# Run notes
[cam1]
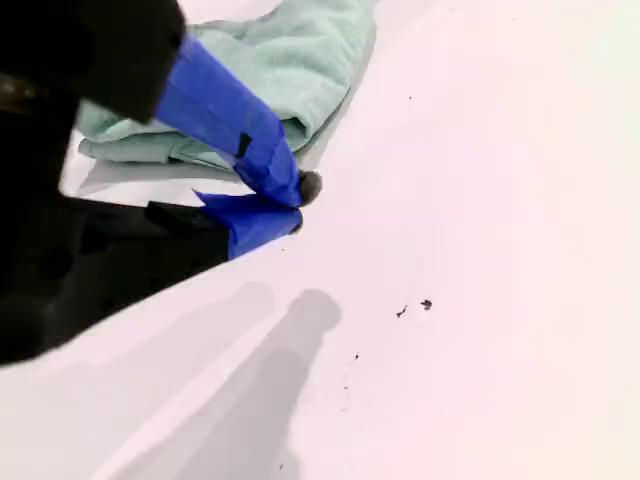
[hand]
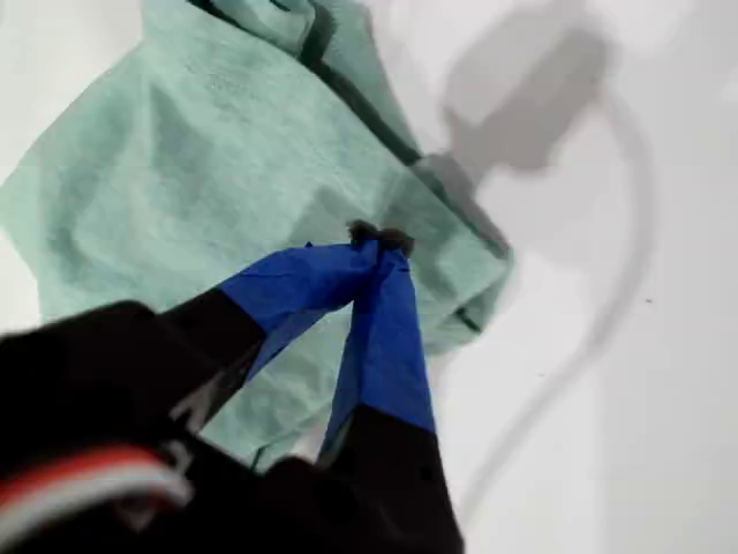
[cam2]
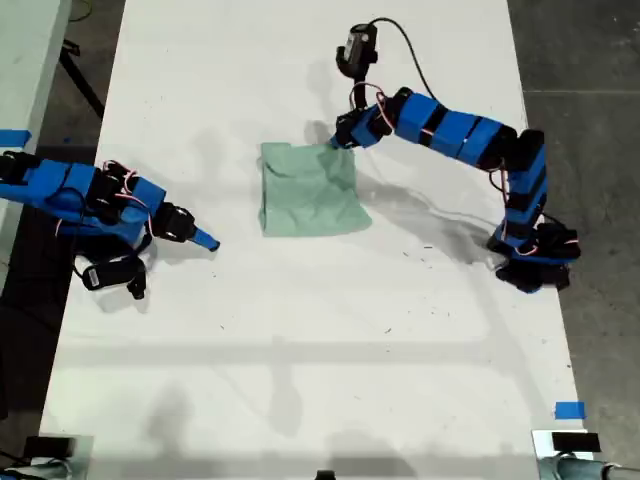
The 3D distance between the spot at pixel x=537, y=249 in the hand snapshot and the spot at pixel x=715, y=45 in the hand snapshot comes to 7.2 cm.
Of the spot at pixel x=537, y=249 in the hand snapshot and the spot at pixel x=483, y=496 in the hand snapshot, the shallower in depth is the spot at pixel x=537, y=249 in the hand snapshot.
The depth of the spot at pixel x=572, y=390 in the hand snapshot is 19.1 cm.
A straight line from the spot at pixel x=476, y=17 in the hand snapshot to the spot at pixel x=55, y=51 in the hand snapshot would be 18.4 cm long.
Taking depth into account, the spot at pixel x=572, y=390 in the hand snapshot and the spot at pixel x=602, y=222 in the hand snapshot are 5.8 cm apart.
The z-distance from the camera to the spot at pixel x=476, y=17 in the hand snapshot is 16.9 cm.
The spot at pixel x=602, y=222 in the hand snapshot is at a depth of 17.3 cm.
